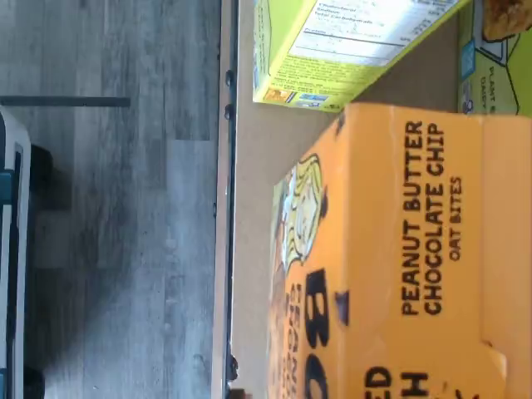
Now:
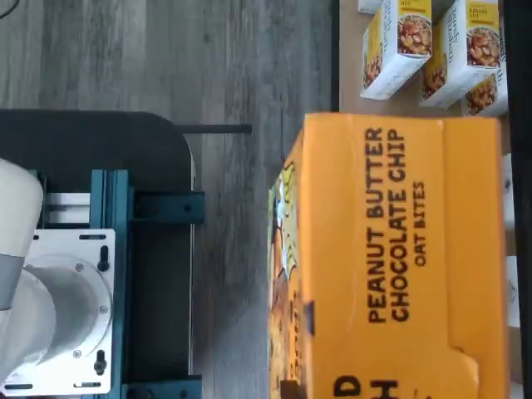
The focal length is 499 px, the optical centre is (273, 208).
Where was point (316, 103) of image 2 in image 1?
[202, 75]
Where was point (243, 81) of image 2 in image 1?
[123, 51]
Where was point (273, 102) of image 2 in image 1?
[155, 74]
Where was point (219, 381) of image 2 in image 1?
[88, 369]
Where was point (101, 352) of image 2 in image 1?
out of view
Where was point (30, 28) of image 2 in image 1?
out of view
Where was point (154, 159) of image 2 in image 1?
out of view
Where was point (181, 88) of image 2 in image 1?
[53, 57]
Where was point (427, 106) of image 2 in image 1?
hidden
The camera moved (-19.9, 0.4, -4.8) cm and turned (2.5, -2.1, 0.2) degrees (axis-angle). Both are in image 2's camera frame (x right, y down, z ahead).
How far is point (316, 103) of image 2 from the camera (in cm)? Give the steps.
In image 1: (202, 75)
Lens distortion: small
Without the rotation = (202, 75) rotated by (-2.5, 2.1, -0.2) degrees = (221, 99)
Shift in x = 221 - 316 = -95 px
Pixels from centre = 221 - 273 = -52 px
Depth = (focal length * move right - pixels from centre * move ahead) / shift = (499 * (-19.9) - (-52) * (-4.8)) / (-95) = (-9930.1 - 249.6) / (-95) = -10179.7 / (-95) = 107.2 cm
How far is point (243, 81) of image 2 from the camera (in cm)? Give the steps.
In image 1: (123, 51)
Lens distortion: small
Without the rotation = (123, 51) rotated by (-2.5, 2.1, -0.2) degrees = (144, 77)
Shift in x = 144 - 243 = -99 px
Pixels from centre = 144 - 273 = -129 px
Depth = (focal length * move right - pixels from centre * move ahead) / shift = (499 * (-19.9) - (-129) * (-4.8)) / (-99) = (-9930.1 - 619.2) / (-99) = -10549.3 / (-99) = 106.6 cm
